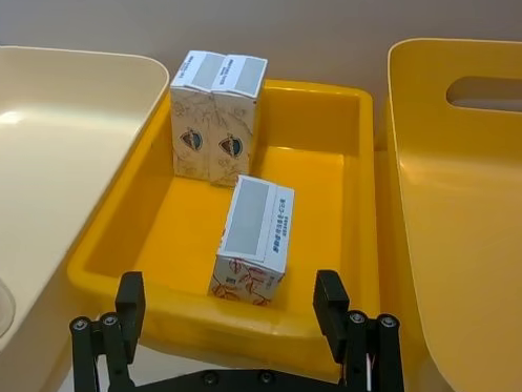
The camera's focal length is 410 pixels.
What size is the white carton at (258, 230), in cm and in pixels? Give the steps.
Real size: about 6.8 cm
Endpoints: (241, 299), (270, 183)
Size in the image = sqrt((270 - 241)^2 + (299 - 183)^2) = 120 px
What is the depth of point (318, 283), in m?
0.165
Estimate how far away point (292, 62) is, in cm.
37.6
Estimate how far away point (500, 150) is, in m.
0.369
